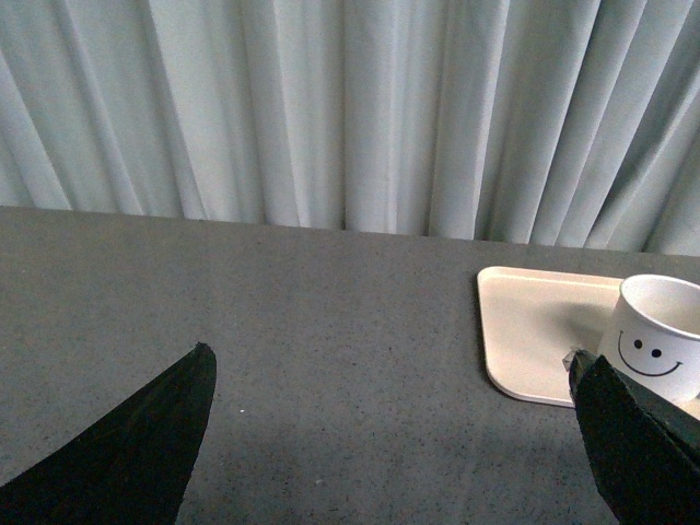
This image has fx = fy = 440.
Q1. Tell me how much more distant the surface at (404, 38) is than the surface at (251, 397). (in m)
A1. About 0.147 metres

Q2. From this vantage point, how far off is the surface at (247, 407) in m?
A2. About 0.381 metres

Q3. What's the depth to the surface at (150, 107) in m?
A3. About 0.621 metres

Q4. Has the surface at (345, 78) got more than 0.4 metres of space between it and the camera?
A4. Yes

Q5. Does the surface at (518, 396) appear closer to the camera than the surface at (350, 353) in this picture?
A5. Yes

